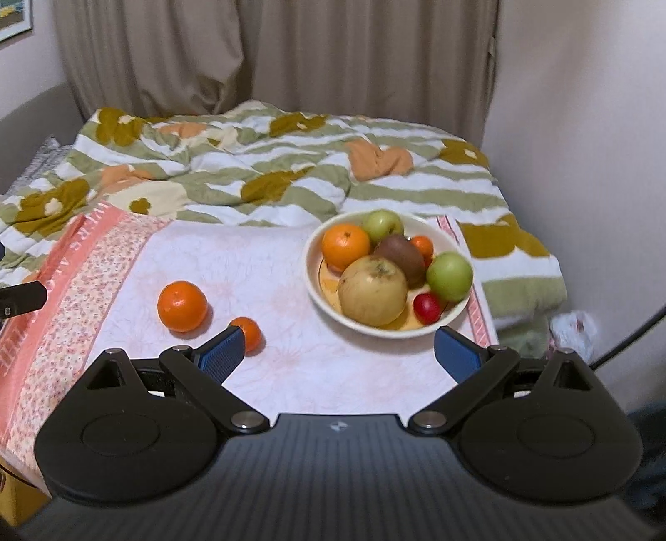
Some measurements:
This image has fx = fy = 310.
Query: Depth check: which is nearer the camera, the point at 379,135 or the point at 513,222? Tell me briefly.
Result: I'd say the point at 513,222.
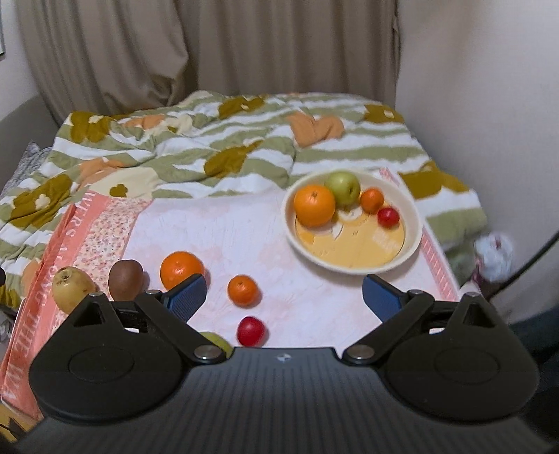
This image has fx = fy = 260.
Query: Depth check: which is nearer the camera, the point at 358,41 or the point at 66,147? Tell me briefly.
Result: I'd say the point at 66,147.
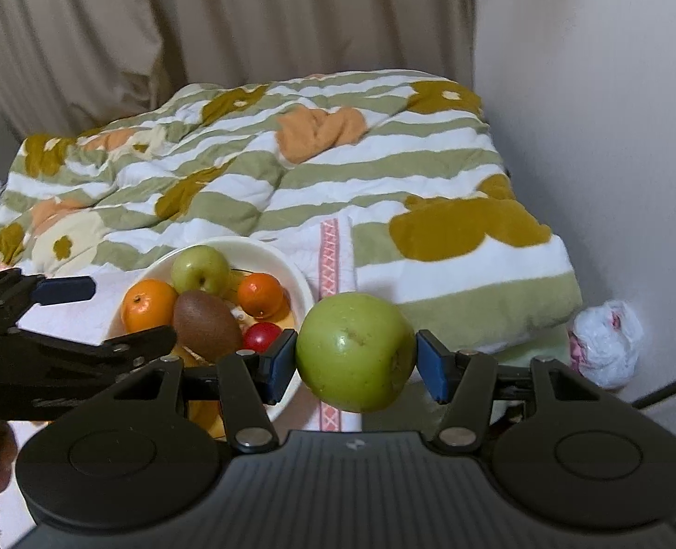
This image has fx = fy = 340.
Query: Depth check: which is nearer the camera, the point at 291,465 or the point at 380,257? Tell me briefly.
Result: I'd say the point at 291,465.
